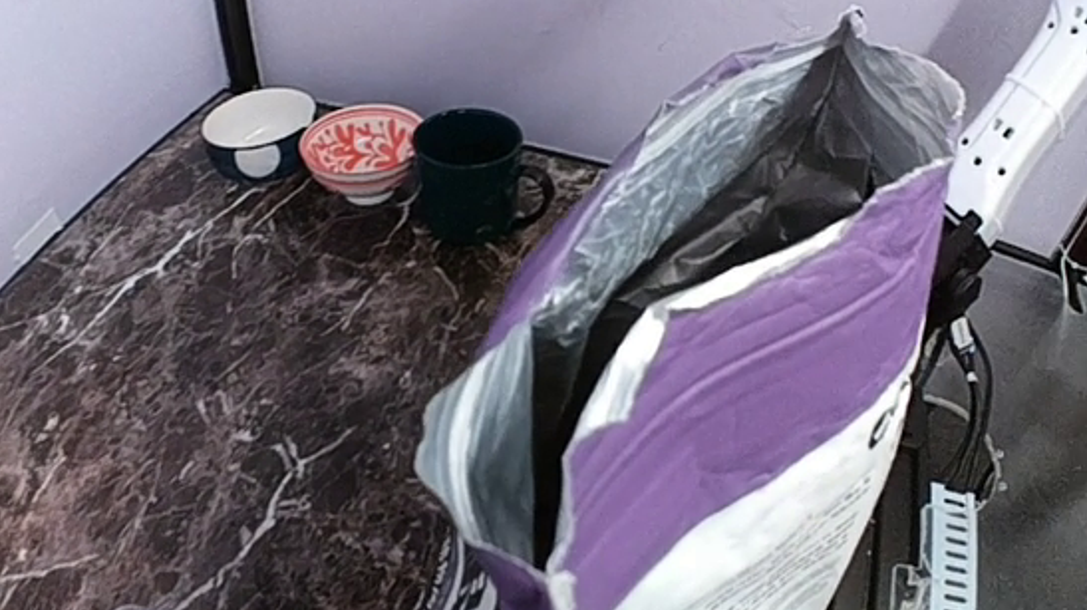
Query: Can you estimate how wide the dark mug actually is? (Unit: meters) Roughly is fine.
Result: Around 0.11 m across.
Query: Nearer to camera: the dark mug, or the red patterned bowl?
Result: the dark mug
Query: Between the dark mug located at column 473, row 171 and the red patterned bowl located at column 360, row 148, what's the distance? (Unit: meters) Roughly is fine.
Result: Estimated: 0.17 m.
